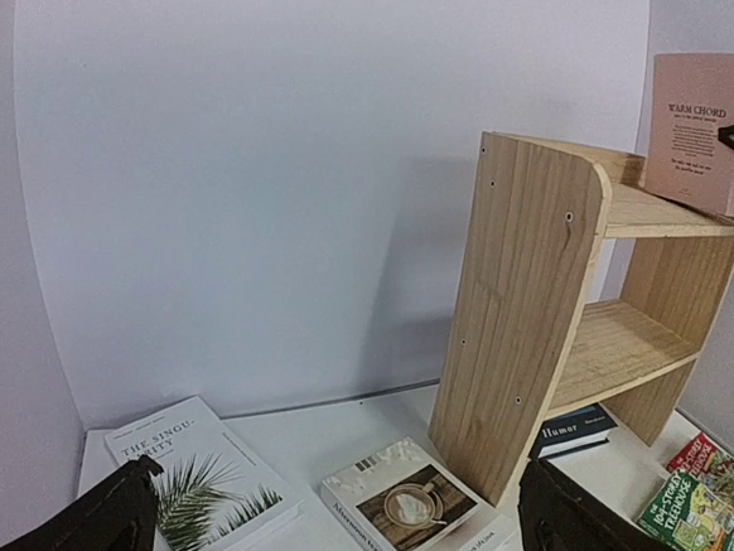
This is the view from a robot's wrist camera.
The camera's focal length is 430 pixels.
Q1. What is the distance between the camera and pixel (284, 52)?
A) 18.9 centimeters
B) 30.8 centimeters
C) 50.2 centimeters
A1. C)

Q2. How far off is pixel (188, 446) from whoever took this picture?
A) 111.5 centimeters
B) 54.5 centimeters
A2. B)

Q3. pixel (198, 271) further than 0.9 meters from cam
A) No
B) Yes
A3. A)

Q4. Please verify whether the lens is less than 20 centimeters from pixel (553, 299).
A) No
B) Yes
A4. A)

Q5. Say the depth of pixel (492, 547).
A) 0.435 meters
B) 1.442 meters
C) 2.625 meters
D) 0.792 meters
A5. A)

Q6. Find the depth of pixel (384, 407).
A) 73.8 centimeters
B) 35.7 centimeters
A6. A)

